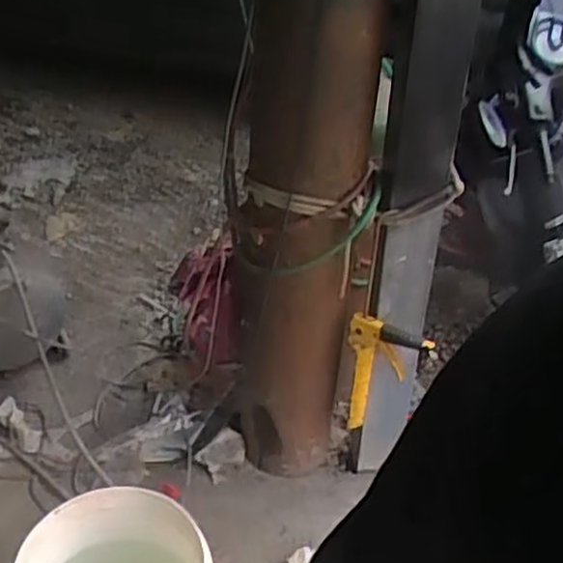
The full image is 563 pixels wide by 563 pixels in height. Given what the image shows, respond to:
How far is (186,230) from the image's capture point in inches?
111.87

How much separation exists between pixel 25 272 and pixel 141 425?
0.485 meters

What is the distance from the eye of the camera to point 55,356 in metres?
2.081

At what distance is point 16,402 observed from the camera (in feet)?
6.487

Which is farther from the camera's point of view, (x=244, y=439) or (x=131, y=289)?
(x=131, y=289)

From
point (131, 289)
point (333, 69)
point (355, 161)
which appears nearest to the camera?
point (333, 69)

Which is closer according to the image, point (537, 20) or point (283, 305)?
point (283, 305)

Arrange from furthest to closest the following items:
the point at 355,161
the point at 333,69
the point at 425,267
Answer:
1. the point at 425,267
2. the point at 355,161
3. the point at 333,69

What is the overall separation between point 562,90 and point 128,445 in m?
1.306

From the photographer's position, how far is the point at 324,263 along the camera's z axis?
140.5 cm

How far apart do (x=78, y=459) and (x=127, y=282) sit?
0.806 meters

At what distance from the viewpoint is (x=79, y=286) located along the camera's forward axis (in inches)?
98.47

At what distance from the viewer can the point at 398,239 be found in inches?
56.36

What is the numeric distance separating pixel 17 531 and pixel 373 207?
1.059 m

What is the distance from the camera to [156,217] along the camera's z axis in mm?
2872

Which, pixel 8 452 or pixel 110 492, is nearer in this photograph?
pixel 110 492

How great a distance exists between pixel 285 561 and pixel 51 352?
2.892ft

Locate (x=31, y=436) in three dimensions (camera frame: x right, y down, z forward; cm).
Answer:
(-62.9, 38.9, 190.0)

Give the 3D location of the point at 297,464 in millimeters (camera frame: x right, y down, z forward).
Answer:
(39, 436, 1811)

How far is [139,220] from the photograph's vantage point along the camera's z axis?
9.357ft

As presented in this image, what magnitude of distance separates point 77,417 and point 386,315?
2.917 feet

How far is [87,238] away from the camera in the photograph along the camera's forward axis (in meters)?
2.786

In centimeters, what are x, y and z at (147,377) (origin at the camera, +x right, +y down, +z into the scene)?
(-37.1, 26.5, 209.6)
